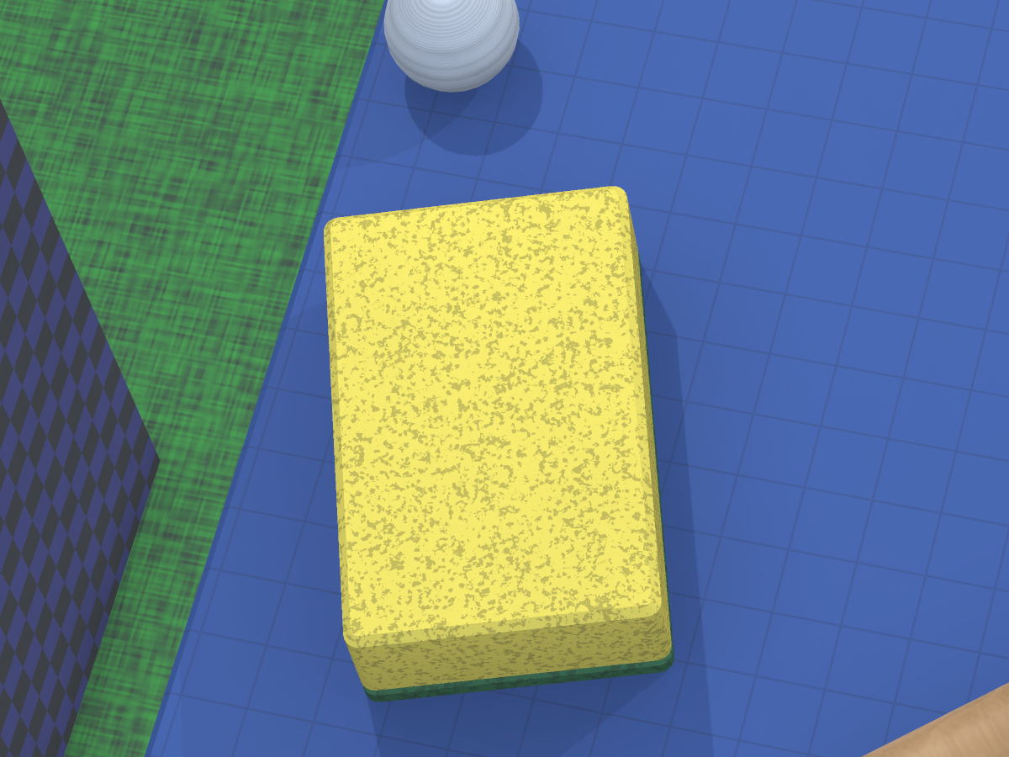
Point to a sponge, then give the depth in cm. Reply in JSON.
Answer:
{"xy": [495, 446], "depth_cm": 103.6}

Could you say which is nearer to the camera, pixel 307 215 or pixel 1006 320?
pixel 1006 320

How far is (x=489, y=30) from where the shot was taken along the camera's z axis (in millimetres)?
1096

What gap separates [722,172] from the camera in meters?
1.10

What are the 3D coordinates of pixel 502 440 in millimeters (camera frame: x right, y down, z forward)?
(0, 14, 1036)

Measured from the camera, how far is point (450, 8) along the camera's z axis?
1.09 m

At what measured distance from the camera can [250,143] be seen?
183.8 cm

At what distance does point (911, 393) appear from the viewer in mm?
1067

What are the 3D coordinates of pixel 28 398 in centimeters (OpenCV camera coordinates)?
(-17.0, 0.7, 161.1)

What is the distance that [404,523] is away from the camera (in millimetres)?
1030

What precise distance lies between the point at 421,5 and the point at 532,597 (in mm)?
162

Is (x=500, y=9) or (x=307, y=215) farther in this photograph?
(x=307, y=215)

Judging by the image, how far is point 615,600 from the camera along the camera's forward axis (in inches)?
39.94

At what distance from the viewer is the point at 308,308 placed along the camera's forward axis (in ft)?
3.60

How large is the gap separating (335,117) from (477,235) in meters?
0.78

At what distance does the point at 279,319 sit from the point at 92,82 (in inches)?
5.54
